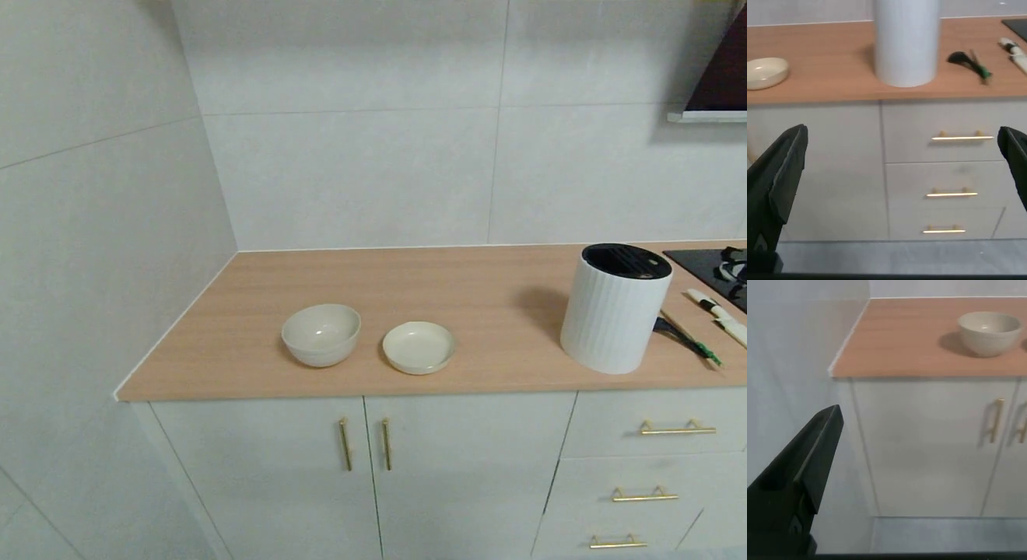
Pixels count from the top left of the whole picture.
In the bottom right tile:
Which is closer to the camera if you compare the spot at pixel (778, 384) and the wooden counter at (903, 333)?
The spot at pixel (778, 384) is nearer the lens.
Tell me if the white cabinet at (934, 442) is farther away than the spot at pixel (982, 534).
No.
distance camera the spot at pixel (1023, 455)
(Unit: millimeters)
706 mm.
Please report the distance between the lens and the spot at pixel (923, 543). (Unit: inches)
Roughly 39.7 in.
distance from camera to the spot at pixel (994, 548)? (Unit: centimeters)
That's 94.7 cm.
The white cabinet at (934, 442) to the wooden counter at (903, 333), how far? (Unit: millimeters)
The distance is about 316 mm.
